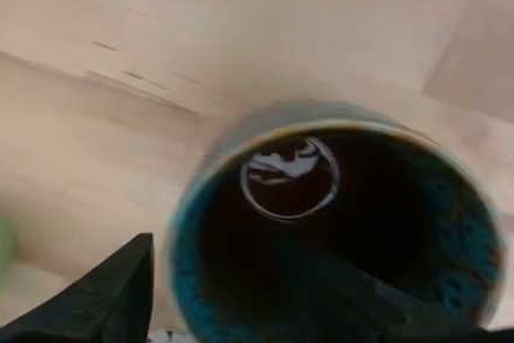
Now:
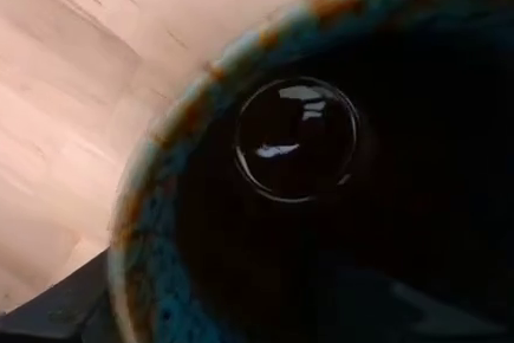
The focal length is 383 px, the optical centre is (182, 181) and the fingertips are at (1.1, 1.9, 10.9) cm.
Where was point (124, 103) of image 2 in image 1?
[194, 151]
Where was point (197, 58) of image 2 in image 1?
[246, 107]
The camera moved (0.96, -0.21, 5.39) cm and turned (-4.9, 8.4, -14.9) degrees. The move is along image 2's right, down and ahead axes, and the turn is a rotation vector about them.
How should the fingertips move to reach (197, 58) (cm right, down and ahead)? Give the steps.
In image 1: (246, 107)
Lens distortion: small
Without the rotation = (246, 107) rotated by (4.9, -8.4, 14.9) degrees = (212, 86)
Shift in y = 86 - 58 = 28 px
Pixels from centre = 86 - 181 = -95 px
Depth = (focal length × move down - pixels from centre × move ahead) / shift = (383 × (-0.21) - (-95) × 5.39) / 28 = (-80.43 - (-512.05)) / 28 = 431.62 / 28 = 15.4 cm
Right of the camera = (x - centre x) × depth / focal length = (197 - 182) × 15.4 / 383 = 0.6 cm
Down from the camera = (y - centre y) × depth / focal length = (58 - 181) × 15.4 / 383 = -4.9 cm
Offset = (right, down, depth) - fingertips = (0.6, -4.9, 15.4) - (1.1, 1.9, 10.9) = (-0.5, -6.8, 4.5) cm
Between the fingers? no
